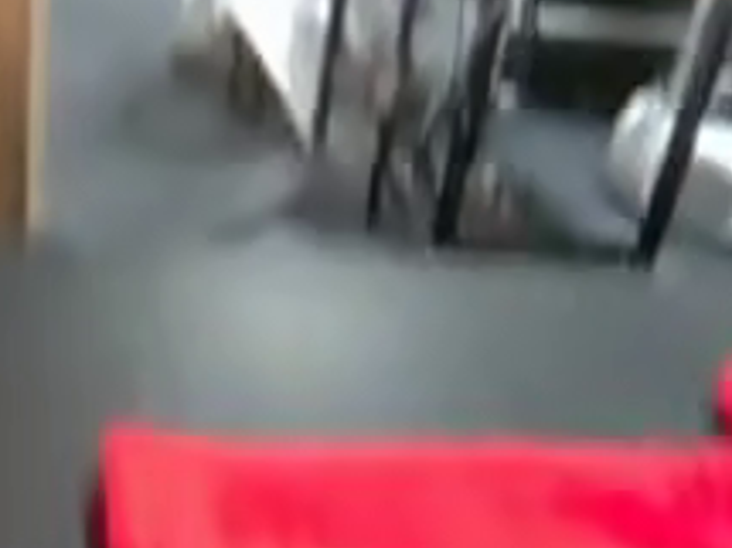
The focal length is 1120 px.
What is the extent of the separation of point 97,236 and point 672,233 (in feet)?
4.755

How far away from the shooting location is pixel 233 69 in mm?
3626

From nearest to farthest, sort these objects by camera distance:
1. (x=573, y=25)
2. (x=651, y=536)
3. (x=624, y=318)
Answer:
(x=651, y=536) < (x=624, y=318) < (x=573, y=25)

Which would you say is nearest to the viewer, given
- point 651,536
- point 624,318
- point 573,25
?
point 651,536

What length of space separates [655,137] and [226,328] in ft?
9.012

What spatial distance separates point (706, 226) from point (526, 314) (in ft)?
8.198

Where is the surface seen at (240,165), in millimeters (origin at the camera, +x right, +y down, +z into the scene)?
(-353, -299, 3128)

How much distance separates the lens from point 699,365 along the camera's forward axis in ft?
2.131

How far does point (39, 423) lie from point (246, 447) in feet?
0.304

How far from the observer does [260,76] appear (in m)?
3.629

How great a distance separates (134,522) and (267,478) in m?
0.066

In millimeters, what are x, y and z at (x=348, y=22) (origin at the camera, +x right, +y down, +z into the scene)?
(-72, -800, 3729)

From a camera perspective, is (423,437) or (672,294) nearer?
(423,437)

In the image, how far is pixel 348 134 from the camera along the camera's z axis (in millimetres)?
3477

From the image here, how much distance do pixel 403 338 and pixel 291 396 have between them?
9.4 cm

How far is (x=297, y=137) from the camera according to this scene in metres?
3.385

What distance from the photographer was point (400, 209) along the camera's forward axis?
276.8cm

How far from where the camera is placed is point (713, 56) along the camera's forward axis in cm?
252.0

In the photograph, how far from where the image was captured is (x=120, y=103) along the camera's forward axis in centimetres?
348.5

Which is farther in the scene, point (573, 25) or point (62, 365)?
point (573, 25)

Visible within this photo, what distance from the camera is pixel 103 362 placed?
53.4 centimetres

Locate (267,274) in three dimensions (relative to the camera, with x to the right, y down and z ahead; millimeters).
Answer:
(-59, 0, 660)
